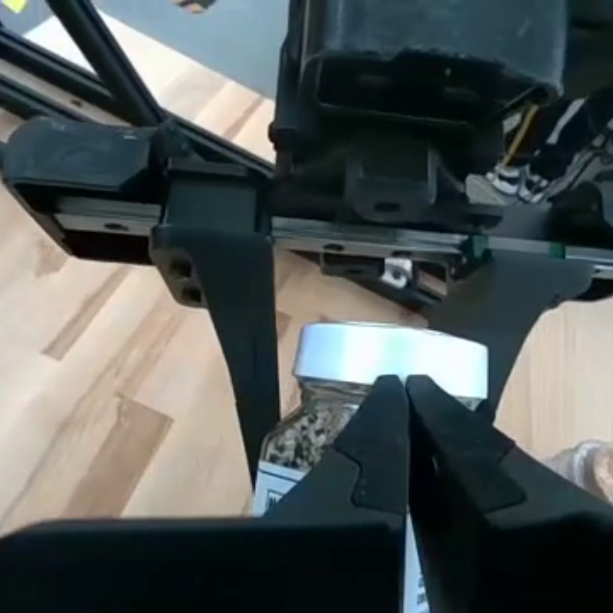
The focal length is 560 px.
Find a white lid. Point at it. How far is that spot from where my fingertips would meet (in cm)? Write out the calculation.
Where the fingertips would meet: at (407, 402), depth ~ 10.9 cm
White lid: at (348, 351), depth ~ 11.4 cm
Ahead = object depth - fingertip depth = 11.4 - 10.9 = 0.5 cm
Right of the fingertips ~ -1.2 cm
Down from the fingertips ~ -1.0 cm
Straight-line distance = sqrt(ahead**2 + right**2 + down**2) = sqrt(0.5**2 + (-1.2)**2 + (-1.0)**2) = 1.6 cm
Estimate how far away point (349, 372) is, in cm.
11.2
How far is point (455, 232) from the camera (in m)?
0.154
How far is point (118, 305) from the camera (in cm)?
40.3
